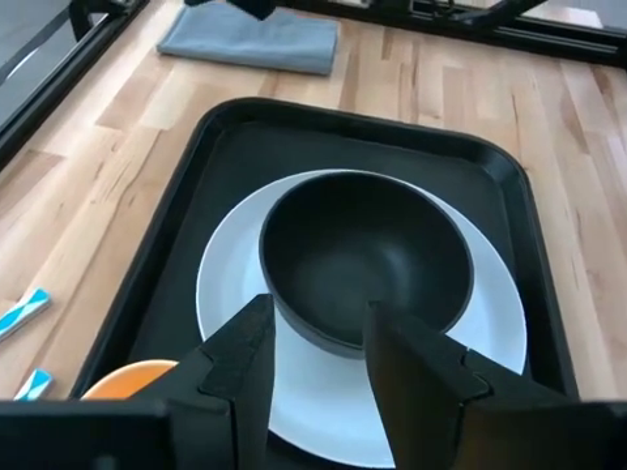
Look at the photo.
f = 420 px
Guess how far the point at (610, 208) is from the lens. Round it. ~47 cm
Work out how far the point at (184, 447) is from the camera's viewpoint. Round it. ~4 cm
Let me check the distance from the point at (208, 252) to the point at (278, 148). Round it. ~17 cm
